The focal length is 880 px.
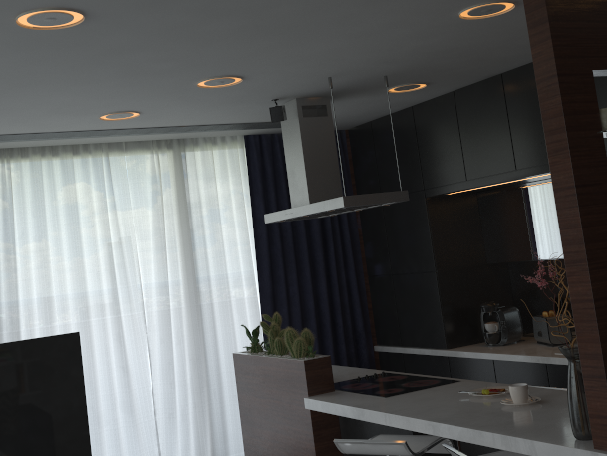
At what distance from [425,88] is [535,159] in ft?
2.91

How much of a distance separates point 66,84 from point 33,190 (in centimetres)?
203

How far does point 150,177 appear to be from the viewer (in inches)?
261

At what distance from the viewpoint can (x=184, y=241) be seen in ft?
21.9

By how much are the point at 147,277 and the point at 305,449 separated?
1.98 metres

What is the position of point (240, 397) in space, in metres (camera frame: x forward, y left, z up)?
(5.96, 0.42, -1.13)

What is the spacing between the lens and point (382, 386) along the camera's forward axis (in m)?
5.13

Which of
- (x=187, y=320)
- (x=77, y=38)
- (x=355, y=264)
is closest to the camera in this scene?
(x=77, y=38)

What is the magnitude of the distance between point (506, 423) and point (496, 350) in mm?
2344

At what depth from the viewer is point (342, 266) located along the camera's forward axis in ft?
23.7

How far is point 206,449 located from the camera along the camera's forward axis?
21.7 feet

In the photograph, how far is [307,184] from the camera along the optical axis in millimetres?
5536

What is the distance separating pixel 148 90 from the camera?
4.74m

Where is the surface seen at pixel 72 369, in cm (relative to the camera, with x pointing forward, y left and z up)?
(491, 128, -78)

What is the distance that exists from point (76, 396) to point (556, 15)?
10.7ft

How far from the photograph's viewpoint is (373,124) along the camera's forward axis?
6973 millimetres

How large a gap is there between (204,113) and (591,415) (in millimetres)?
3302

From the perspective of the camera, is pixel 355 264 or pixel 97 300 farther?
pixel 355 264

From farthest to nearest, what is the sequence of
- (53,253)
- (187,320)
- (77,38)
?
(187,320), (53,253), (77,38)

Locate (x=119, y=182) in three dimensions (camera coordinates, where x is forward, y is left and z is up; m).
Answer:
(6.48, 1.37, 0.34)

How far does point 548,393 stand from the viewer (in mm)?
4334

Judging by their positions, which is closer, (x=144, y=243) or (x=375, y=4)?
(x=375, y=4)

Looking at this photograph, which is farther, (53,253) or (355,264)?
(355,264)
